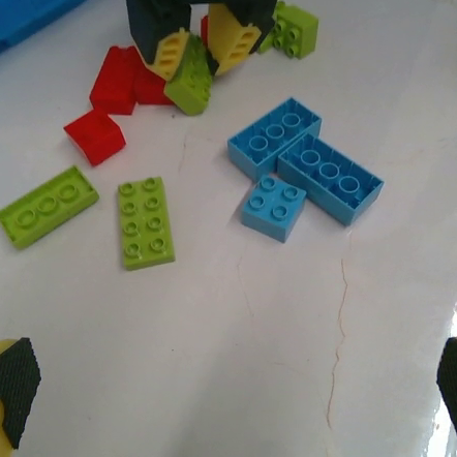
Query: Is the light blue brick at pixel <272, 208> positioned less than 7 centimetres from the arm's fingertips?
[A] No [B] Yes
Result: A
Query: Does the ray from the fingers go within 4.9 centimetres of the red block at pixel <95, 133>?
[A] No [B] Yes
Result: A
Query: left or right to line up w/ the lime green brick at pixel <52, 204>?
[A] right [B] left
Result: B
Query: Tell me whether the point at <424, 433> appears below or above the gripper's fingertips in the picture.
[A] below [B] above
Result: A
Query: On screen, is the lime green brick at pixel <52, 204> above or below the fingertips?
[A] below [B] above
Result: B
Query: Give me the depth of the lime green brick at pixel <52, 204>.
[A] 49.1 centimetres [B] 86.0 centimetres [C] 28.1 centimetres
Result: C
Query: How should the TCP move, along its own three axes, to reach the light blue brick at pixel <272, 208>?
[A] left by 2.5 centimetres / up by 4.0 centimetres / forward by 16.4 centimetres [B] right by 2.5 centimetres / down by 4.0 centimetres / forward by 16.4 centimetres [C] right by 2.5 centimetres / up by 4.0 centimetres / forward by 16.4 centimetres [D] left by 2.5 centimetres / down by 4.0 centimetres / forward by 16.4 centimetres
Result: B
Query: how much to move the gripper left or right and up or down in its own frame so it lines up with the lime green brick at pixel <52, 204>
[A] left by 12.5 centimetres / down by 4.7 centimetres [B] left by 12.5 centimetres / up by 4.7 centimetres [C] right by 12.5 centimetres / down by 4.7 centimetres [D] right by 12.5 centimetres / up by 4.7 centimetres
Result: A
